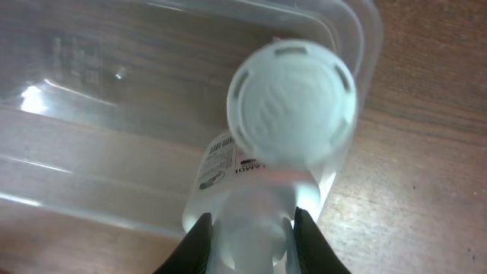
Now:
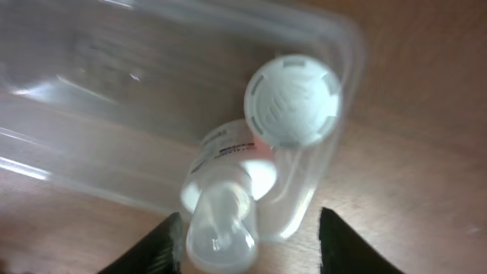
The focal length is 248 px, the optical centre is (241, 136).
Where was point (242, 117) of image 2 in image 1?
hidden
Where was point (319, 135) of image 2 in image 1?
[332, 144]
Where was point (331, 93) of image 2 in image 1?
[346, 89]
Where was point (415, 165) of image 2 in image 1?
[439, 154]
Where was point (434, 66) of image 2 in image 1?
[462, 38]
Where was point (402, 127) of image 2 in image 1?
[423, 112]
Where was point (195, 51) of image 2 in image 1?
[184, 40]
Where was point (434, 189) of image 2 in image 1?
[461, 179]
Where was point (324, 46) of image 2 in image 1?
[330, 24]
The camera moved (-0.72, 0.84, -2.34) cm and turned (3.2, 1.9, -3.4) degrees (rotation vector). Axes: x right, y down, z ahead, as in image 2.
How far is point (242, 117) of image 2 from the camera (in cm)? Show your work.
Match in image 1: hidden, so can't triangulate
Depth: about 23.6 cm
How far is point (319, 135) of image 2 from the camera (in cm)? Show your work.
Match in image 1: (332, 144)
Lens distortion: small
Without the rotation = (332, 144) rotated by (-3.2, -1.9, 3.4) degrees = (322, 163)
Disparity in y = 163 - 135 = 28 px
Pixels from centre = 163 - 136 = 27 px
Depth = (focal length * move down - pixels from centre * move ahead) / disparity = (248 * 0.84 - 27 * (-2.34)) / 28 = (208.32 - (-63.18)) / 28 = 271.5 / 28 = 9.7 cm
